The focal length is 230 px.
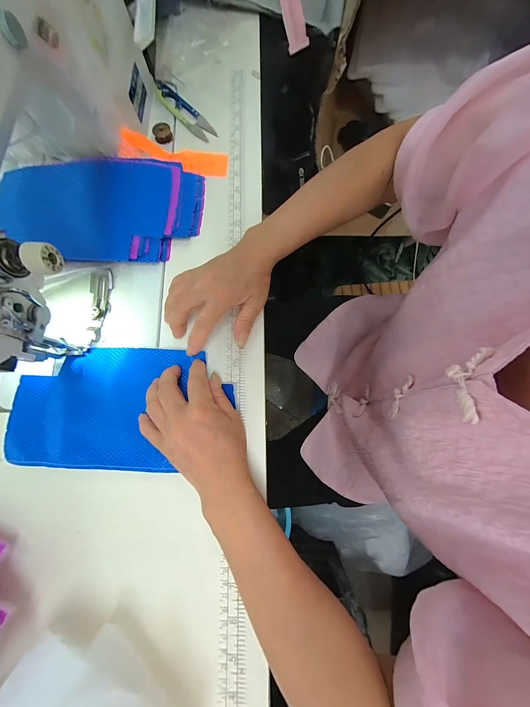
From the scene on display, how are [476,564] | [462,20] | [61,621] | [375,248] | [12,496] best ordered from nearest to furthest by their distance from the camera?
[476,564], [61,621], [12,496], [462,20], [375,248]

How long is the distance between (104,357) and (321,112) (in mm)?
549

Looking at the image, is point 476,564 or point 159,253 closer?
point 476,564

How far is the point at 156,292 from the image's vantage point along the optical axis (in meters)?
0.278

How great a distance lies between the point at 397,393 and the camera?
246 millimetres

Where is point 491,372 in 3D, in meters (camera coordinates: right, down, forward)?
(0.140, 0.012, 0.142)

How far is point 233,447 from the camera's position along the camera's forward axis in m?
0.202

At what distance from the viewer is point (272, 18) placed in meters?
0.364

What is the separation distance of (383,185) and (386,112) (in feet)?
1.410

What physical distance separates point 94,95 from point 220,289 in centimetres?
25.1

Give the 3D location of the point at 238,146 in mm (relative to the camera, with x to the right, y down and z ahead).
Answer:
(-37, -284, 314)

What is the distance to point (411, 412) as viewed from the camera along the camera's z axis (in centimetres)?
20.2

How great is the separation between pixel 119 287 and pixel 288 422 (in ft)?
2.431

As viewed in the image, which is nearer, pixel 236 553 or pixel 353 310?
pixel 236 553

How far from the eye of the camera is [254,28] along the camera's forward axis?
1.160 ft

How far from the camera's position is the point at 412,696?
13.6 centimetres

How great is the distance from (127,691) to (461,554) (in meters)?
0.264

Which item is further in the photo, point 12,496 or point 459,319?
point 12,496

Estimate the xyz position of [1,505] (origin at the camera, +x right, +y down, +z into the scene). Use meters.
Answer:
(-0.265, 0.153, 0.230)

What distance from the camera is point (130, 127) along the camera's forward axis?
0.287 meters

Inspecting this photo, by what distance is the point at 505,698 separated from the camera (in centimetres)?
11.0

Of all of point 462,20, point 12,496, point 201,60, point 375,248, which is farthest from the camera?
point 375,248
